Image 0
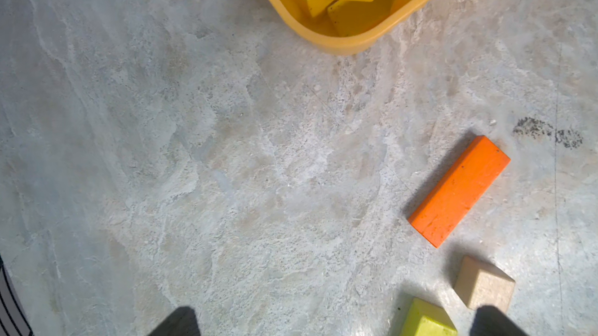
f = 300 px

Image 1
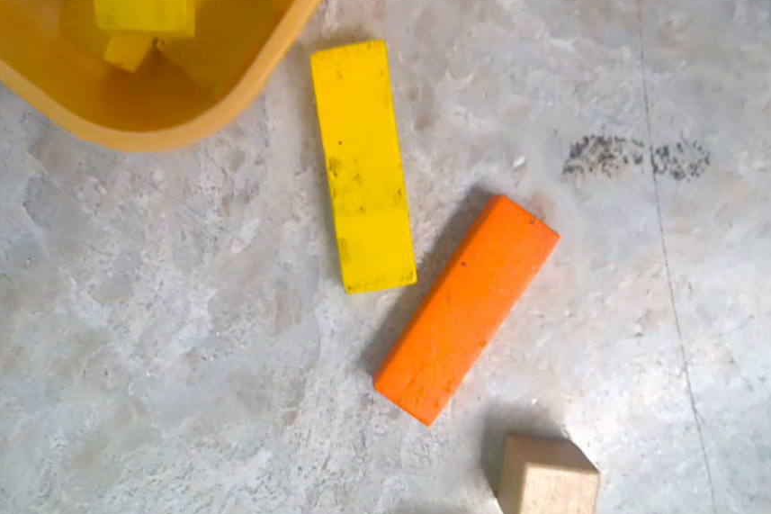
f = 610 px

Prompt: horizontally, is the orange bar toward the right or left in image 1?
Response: right

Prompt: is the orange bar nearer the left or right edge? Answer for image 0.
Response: right

